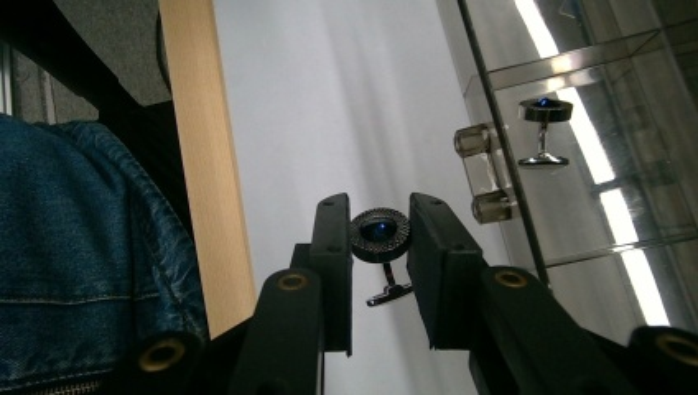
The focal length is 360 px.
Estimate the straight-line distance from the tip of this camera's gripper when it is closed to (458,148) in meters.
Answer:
0.04

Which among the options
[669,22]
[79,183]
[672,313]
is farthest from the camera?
[79,183]

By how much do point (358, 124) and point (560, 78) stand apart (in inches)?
4.72

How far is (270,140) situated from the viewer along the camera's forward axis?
0.736 ft

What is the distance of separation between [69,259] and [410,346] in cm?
22.4

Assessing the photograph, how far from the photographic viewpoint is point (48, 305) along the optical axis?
21.4cm

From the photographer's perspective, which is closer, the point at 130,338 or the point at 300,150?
the point at 300,150

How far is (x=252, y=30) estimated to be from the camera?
237 mm

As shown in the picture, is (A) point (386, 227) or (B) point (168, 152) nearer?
(A) point (386, 227)

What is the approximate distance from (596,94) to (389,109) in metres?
0.11

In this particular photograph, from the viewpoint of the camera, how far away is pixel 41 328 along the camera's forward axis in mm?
207

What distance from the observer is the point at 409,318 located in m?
0.20

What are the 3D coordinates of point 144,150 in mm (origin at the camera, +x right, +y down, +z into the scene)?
(-187, -43, 326)

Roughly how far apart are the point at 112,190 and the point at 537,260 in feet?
0.95

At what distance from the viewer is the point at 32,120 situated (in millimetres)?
1046

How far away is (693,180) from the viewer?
0.14 m

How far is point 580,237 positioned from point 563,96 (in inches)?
3.20

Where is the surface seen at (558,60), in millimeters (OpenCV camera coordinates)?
(117, -76, 198)

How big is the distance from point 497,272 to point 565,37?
185mm

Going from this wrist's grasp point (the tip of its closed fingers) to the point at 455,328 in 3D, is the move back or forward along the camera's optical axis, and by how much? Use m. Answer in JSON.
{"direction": "back", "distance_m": 0.035}

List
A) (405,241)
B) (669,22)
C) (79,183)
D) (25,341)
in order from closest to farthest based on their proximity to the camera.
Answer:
(405,241) → (669,22) → (25,341) → (79,183)

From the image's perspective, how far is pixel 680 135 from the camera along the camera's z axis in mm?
139

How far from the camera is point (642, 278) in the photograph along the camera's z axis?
184 mm

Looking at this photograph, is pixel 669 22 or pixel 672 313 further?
pixel 672 313

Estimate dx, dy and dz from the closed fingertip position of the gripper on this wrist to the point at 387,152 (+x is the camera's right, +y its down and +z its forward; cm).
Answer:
(1.5, -3.4, 10.3)

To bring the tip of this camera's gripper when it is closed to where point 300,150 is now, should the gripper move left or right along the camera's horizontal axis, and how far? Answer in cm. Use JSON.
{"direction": "left", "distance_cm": 3.8}

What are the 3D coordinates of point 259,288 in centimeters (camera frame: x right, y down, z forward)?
(-5.2, 5.4, 21.0)
